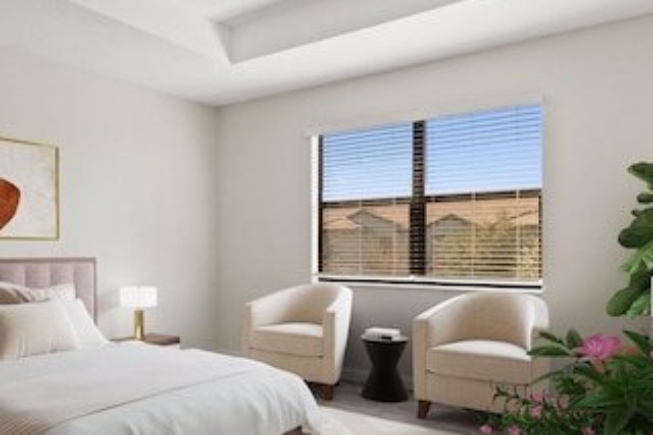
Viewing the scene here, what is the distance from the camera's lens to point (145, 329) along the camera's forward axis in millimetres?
5113

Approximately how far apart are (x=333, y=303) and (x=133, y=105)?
2.44 meters

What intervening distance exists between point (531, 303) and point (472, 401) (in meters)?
0.86

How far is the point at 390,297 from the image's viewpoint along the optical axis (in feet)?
17.0

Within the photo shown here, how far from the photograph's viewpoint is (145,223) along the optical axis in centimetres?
518

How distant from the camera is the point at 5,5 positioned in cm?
339

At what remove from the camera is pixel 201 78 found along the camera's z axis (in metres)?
5.02

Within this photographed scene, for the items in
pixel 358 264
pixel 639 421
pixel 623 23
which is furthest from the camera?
pixel 358 264

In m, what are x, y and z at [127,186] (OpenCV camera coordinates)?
(-1.74, -0.27, 5.00)

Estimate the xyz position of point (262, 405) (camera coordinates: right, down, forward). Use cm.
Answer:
(-33, 94, 294)

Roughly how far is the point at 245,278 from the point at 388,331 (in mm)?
1708

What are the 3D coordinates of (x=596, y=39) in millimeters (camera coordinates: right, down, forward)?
(1756, -1180, 4502)

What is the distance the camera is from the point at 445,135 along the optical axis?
5109 mm

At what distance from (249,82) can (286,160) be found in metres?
0.83

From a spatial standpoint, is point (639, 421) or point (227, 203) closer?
point (639, 421)

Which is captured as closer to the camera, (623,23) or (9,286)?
(9,286)

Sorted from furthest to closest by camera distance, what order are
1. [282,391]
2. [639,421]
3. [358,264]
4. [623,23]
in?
[358,264] → [623,23] → [282,391] → [639,421]

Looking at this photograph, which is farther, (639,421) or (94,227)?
(94,227)

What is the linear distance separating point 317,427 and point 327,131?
2897mm

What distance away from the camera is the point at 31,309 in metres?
3.31

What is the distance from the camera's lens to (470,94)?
16.0ft

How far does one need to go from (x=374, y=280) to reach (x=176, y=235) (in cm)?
187

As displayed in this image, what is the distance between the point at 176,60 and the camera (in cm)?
452
